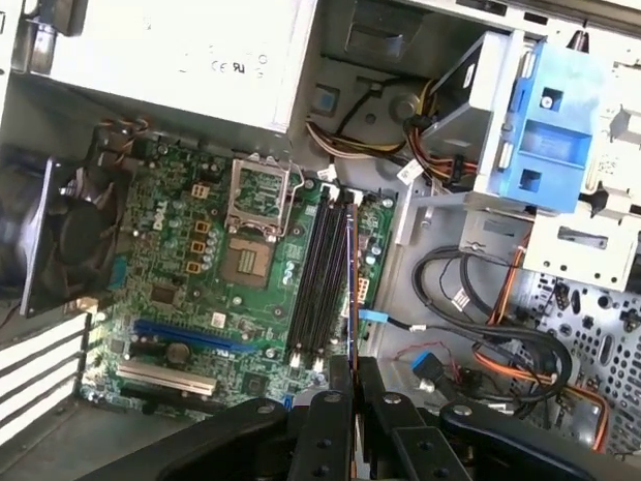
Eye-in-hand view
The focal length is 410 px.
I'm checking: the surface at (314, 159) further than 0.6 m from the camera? No.
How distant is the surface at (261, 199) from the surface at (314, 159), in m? 0.060 m.
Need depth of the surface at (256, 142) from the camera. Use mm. 277 mm.
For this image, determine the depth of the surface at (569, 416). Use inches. 11.7 in.
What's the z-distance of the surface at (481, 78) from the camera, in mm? 217 mm.
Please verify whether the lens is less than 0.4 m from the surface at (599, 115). Yes.
